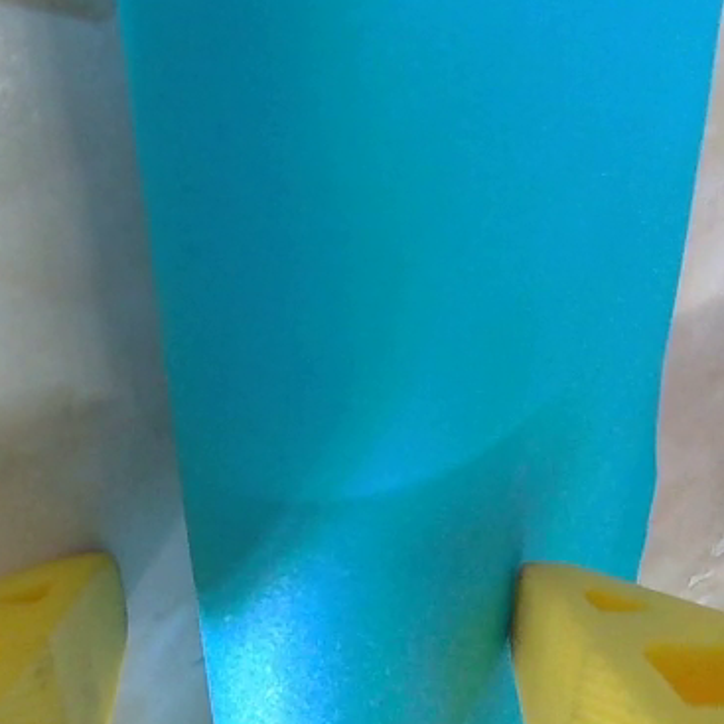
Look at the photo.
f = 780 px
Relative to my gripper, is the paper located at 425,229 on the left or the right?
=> Right
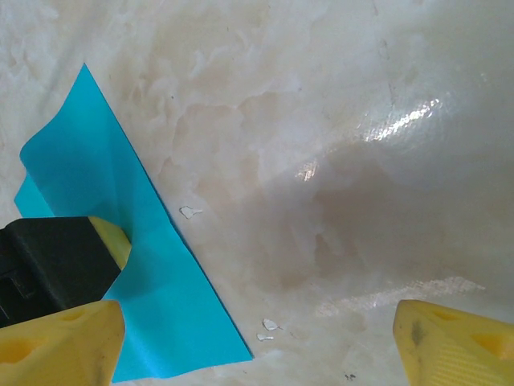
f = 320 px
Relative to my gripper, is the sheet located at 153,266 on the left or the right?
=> Left
